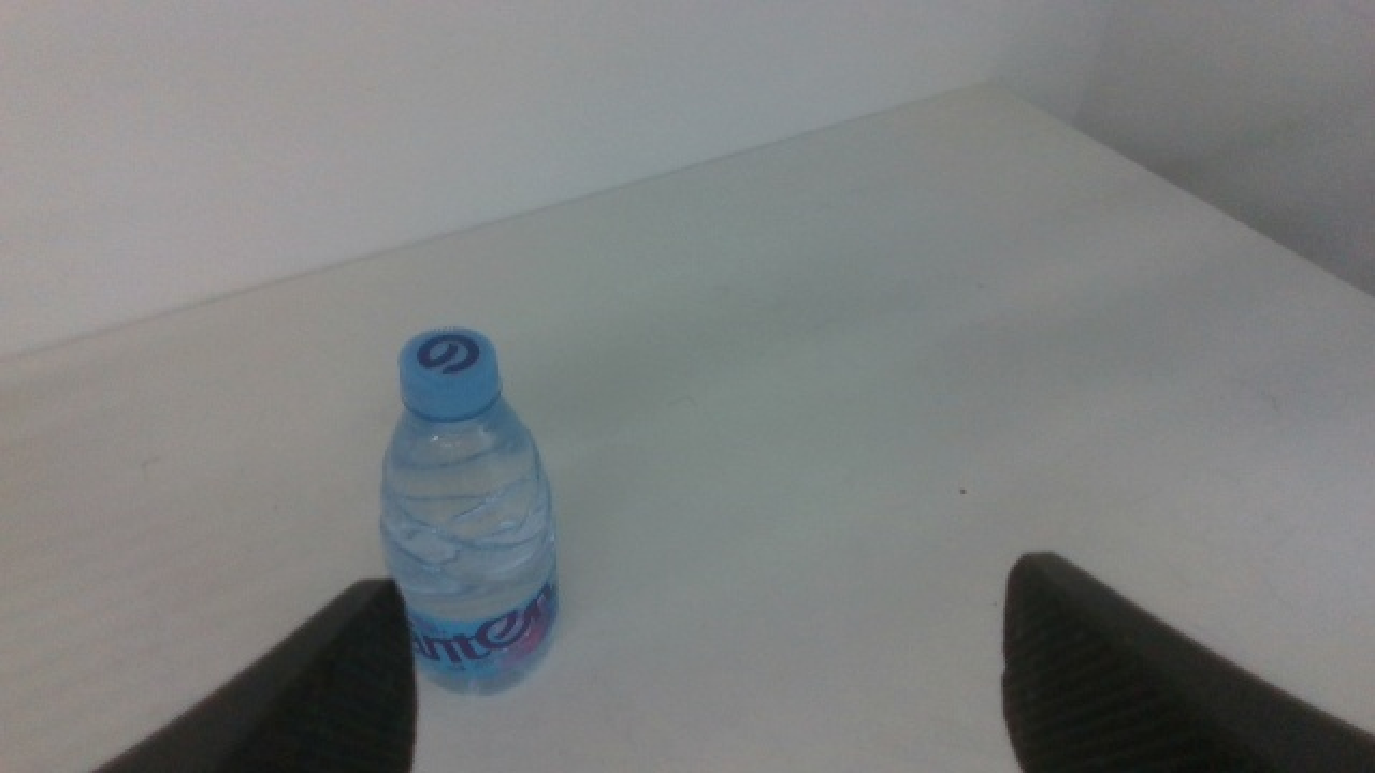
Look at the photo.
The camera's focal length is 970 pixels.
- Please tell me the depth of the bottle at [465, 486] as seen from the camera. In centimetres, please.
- 32.9 cm
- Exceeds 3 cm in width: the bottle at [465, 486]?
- yes
